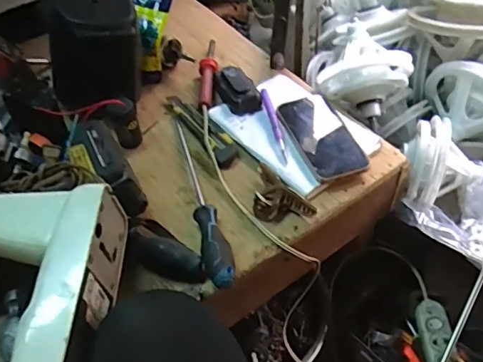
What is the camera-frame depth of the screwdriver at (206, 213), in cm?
63.6
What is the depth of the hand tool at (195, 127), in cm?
72.2
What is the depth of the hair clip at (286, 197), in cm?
63.2
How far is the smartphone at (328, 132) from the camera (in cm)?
70.6
